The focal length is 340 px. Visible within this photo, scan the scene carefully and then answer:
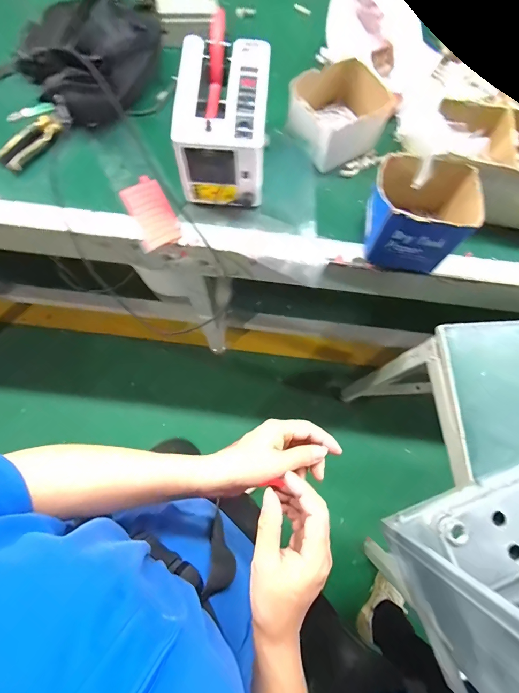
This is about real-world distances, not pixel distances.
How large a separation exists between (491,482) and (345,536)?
0.780 meters

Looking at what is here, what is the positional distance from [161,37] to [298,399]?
3.735 feet

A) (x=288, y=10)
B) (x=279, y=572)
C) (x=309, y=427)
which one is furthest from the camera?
(x=288, y=10)

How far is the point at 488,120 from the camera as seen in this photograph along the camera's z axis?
561 mm

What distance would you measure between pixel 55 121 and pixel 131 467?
0.702 m

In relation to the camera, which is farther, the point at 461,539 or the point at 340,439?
the point at 340,439

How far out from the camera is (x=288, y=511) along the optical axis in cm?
31.8

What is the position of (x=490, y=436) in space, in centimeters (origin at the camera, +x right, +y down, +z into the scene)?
(36.8, 14.3, 53.5)

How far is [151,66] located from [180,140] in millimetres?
313

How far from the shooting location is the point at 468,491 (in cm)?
50.3

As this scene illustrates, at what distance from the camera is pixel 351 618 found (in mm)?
1074

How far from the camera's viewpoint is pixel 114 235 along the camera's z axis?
0.605 metres

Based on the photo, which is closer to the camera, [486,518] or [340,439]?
[486,518]

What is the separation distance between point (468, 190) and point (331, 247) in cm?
21.9

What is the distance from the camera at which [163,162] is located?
63.6 cm

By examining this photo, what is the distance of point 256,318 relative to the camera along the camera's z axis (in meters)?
1.218

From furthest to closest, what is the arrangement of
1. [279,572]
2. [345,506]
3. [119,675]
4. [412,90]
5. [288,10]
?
[345,506] → [288,10] → [412,90] → [279,572] → [119,675]

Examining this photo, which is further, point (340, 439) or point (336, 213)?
point (340, 439)

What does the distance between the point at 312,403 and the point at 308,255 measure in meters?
0.853

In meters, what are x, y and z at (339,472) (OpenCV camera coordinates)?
(0.296, 0.467, 1.243)

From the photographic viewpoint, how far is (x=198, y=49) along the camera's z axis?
21.25 inches

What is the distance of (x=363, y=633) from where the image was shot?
1073 millimetres

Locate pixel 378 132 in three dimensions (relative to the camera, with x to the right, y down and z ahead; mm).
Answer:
(226, -406, 636)
